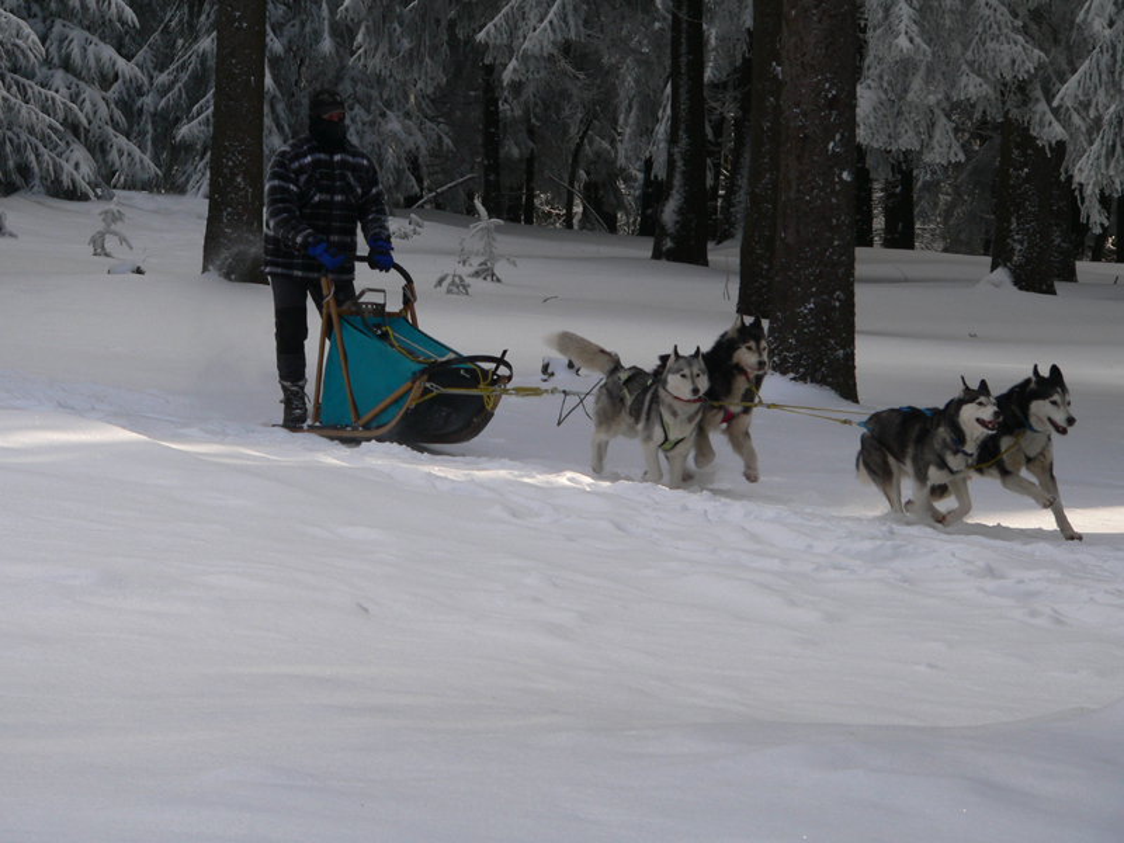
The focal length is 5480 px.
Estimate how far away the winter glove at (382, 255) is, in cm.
2950.0
